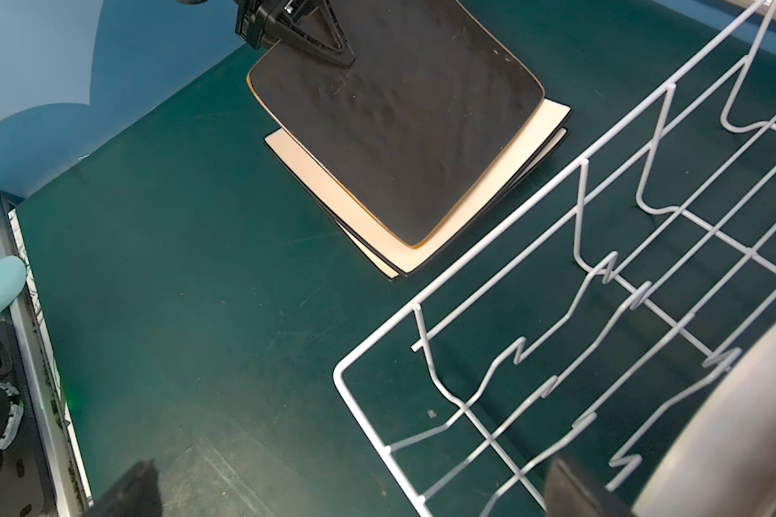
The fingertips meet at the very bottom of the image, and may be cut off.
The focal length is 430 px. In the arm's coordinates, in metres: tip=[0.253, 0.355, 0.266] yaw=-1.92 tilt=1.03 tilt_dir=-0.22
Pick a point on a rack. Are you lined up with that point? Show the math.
Rack: at (560, 344)
Spot straight below the gripper: (412, 503)
Offset right in the picture ≈ 0.122 m
Offset up in the picture ≈ 0.098 m
Picture right, in the arm's axes = (cos(yaw), sin(yaw)) = (cos(-1.92), sin(-1.92)) = (-0.342, -0.940)
Picture up, in the arm's axes = (-sin(yaw), cos(yaw)) = (0.940, -0.342)
Move = offset right · picture right + offset up · picture up = 0.122 · (-0.342, -0.940) + 0.098 · (0.940, -0.342) = (0.050, -0.148) m
Target = tip + move = (0.253, 0.355) + (0.050, -0.148) = (0.303, 0.207) m
Distance to move = √(0.050² + (-0.148)²) = 0.156 m
Lined up (within 0.02 m)? 0.156 ≥ 0.02, so no
